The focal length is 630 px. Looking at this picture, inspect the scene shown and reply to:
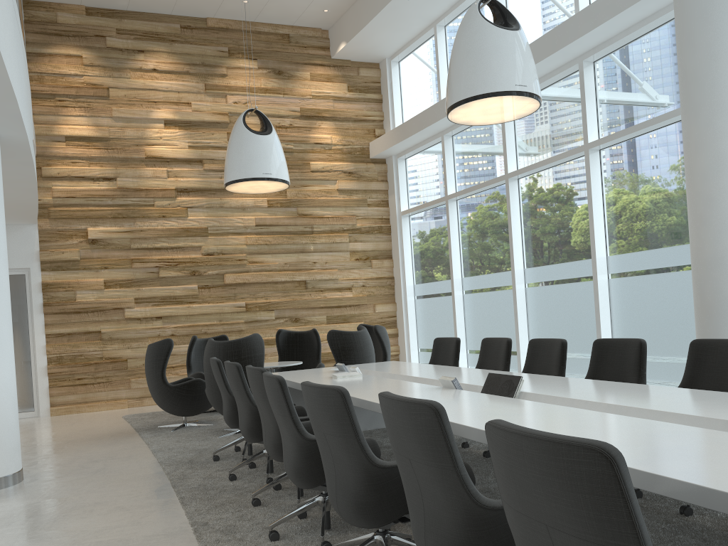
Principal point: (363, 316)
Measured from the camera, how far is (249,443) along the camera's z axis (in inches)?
234

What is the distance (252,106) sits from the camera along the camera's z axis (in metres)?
11.3

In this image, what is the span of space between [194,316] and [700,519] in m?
8.93

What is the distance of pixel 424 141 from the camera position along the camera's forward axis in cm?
1115

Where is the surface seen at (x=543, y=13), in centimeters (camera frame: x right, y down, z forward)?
(243, -412, 855)

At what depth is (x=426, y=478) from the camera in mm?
2189

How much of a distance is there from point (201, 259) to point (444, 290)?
4.29 meters

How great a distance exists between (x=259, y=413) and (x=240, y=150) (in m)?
4.38

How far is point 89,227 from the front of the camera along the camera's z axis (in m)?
10.4

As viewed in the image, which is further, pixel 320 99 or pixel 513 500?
pixel 320 99

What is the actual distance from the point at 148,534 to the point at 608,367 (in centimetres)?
341

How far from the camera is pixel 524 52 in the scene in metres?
5.56

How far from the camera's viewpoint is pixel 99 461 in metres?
6.30

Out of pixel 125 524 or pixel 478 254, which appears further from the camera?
pixel 478 254

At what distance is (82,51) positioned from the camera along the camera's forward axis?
410 inches

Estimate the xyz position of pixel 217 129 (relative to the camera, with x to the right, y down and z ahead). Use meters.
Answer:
(-2.59, -3.31, 11.16)

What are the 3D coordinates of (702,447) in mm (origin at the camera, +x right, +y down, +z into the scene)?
(1153, 445, 2146)

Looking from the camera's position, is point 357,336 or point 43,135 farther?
point 43,135

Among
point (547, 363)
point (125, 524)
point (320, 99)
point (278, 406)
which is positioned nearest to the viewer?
point (278, 406)

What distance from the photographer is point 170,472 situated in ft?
18.1

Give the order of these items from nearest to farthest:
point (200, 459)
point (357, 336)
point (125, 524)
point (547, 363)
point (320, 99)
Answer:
point (125, 524), point (547, 363), point (200, 459), point (357, 336), point (320, 99)

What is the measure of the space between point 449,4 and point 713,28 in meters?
5.60

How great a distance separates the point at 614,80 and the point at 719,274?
323cm
